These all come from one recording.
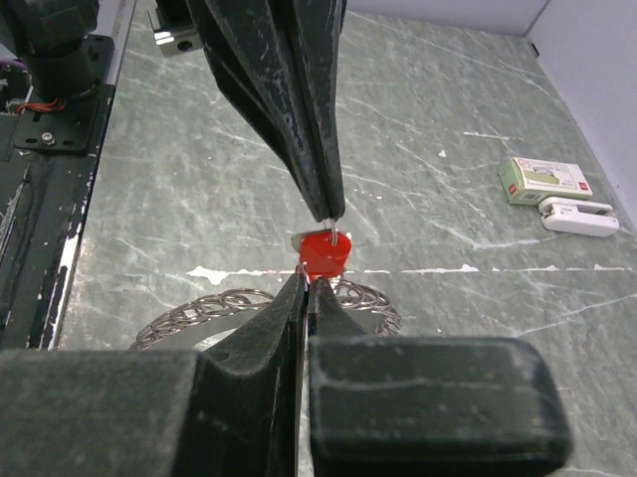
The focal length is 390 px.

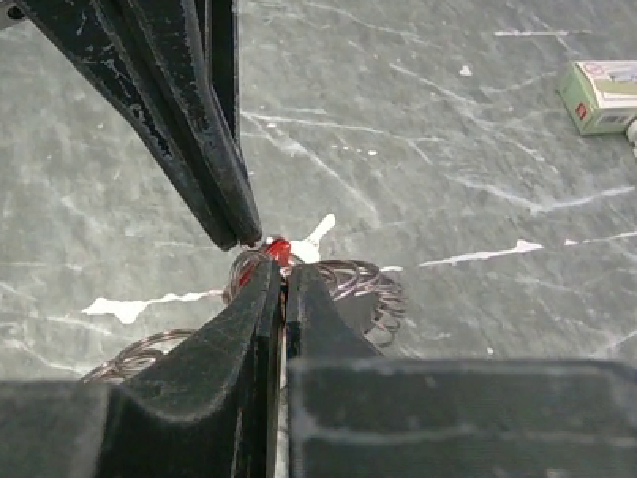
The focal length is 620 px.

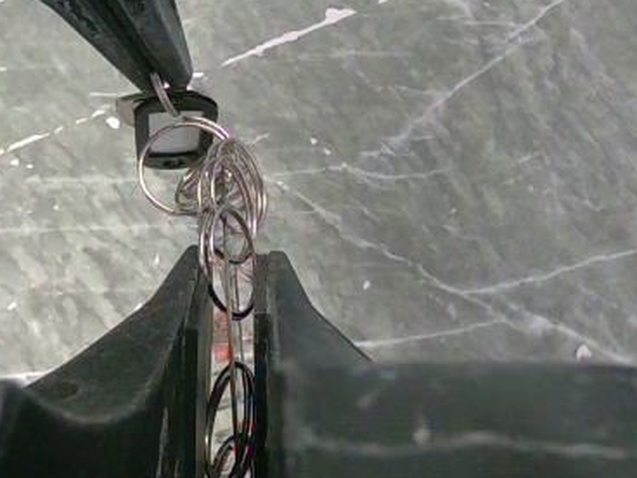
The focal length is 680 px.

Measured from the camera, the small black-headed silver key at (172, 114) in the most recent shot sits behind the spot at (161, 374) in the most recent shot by 7.0 centimetres.
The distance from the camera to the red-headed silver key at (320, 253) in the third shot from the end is 15.2 centimetres.
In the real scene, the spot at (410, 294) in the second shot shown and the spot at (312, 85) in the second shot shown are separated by 19.7 centimetres, point to point.
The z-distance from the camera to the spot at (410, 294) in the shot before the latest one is 43.4 centimetres.
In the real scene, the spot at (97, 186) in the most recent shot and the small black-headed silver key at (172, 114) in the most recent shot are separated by 25.0 centimetres, point to point.
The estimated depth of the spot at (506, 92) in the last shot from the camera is 46.1 centimetres.
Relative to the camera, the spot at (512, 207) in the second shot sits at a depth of 48.2 centimetres.
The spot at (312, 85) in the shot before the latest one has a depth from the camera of 51.6 centimetres.
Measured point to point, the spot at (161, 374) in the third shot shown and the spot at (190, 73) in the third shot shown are 9.7 centimetres apart.
